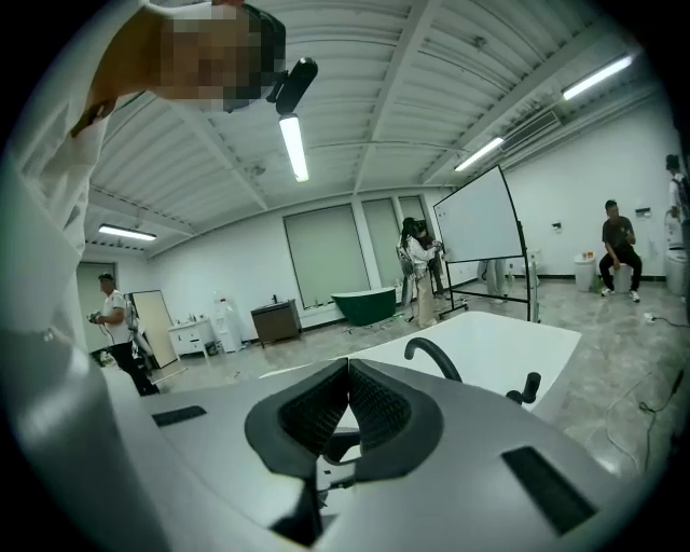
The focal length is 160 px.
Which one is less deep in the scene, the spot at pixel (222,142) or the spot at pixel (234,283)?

spot at pixel (222,142)

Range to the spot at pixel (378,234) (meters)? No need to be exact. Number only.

4.9

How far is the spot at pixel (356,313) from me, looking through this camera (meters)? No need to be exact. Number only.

3.7

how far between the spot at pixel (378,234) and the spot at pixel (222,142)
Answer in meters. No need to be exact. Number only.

4.5

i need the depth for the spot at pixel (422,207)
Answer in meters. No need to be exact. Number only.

5.1

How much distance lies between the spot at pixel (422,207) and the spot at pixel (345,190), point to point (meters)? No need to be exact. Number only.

2.7

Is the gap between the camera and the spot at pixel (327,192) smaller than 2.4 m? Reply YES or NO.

NO

